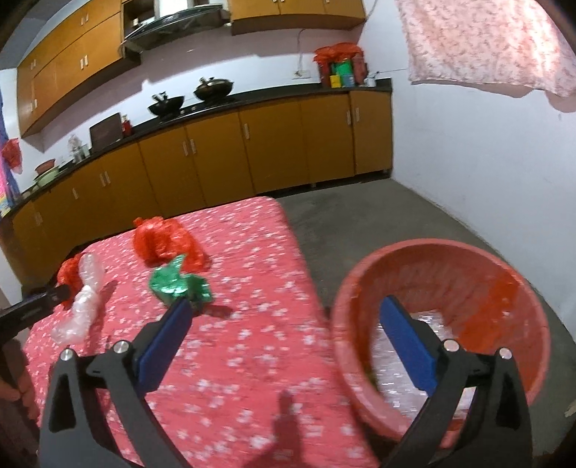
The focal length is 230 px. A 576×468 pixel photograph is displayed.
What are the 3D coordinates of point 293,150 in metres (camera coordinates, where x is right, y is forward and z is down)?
(0.037, 1.541, -0.588)

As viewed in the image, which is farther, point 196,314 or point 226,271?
point 226,271

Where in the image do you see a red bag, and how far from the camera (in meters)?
(162, 242), 0.312 meters

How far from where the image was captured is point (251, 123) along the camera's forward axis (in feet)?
4.550

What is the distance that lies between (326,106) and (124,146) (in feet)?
4.852

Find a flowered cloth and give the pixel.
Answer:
(488, 42)

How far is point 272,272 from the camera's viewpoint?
0.278 m

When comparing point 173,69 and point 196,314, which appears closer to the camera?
point 196,314

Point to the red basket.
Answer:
[510,291]

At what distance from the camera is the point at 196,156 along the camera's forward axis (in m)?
1.421

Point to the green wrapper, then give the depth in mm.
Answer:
[177, 283], 231 mm

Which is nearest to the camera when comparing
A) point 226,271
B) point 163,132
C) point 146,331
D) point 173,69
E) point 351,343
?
point 146,331

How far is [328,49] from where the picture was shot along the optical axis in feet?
4.880

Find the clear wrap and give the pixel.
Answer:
[80,305]

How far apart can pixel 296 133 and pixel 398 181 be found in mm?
926

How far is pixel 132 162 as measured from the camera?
1.313 metres

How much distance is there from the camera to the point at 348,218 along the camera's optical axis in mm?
1348

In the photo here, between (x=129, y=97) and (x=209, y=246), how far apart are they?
2162 millimetres

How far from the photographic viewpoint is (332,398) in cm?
14.1

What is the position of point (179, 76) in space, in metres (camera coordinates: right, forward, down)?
(-0.960, 1.481, -1.394)

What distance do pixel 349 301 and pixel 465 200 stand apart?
51.10 inches

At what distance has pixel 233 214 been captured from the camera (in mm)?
434
